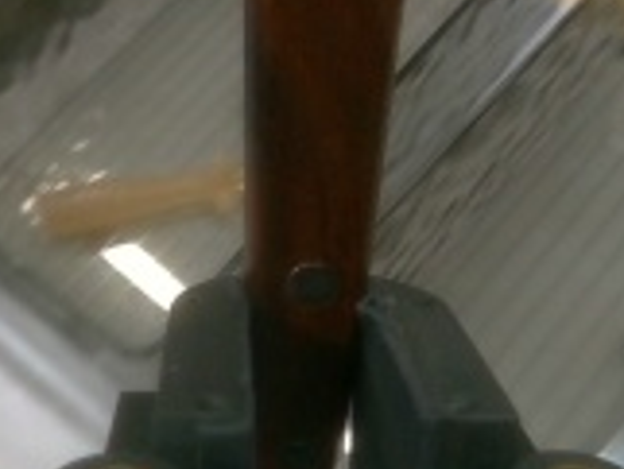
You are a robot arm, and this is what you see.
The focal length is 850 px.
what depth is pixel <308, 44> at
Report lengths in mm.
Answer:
Approximately 72 millimetres
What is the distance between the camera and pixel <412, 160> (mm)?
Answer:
Approximately 325 millimetres
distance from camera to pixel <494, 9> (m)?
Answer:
Approximately 0.314 metres
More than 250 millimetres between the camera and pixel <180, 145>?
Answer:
Yes
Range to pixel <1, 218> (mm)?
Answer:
Approximately 347 millimetres
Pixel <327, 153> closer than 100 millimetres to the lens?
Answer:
Yes
